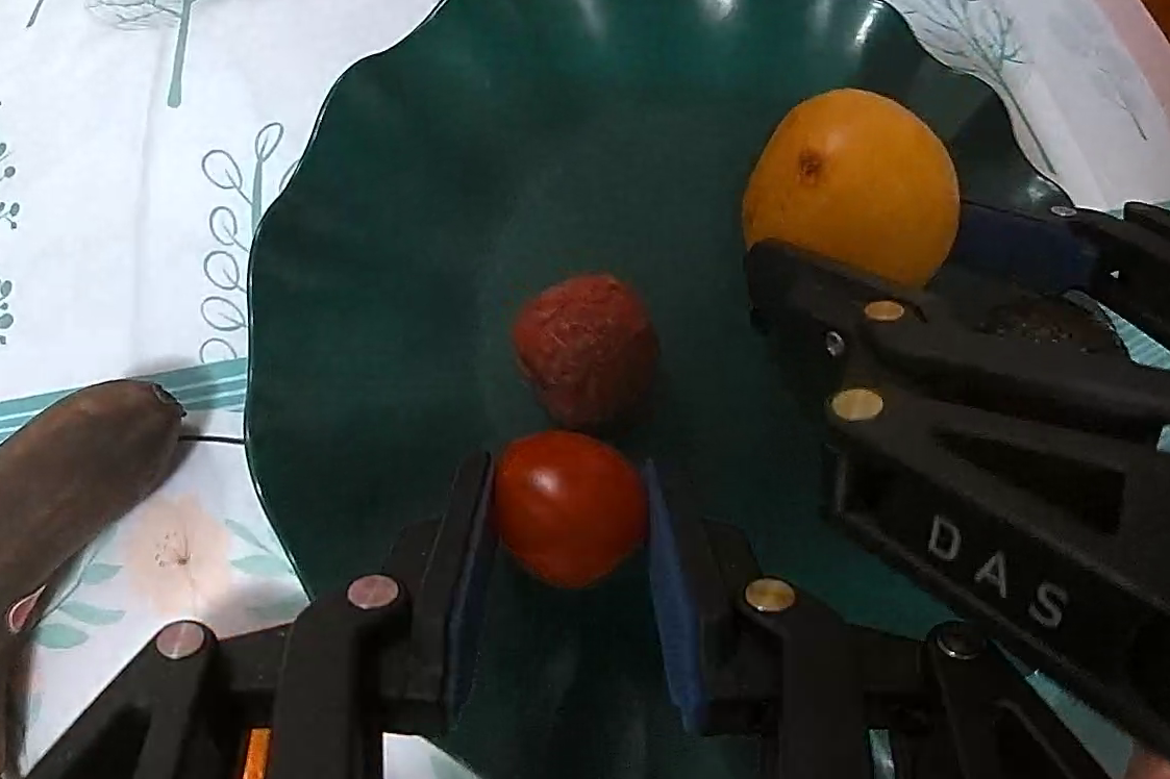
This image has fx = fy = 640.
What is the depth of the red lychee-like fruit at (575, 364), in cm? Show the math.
True size ~ 2.7 cm
Edges: (534, 389), (651, 319)
Size in pixels = sqrt((651 - 534)**2 + (389 - 319)**2) = 136 px
Distance from the camera = focal length * true size / size in pixels = 640 * 2.7 / 136 = 12.7 cm
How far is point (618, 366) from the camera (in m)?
0.125
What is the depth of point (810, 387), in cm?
15.2
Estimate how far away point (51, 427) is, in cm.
11.0
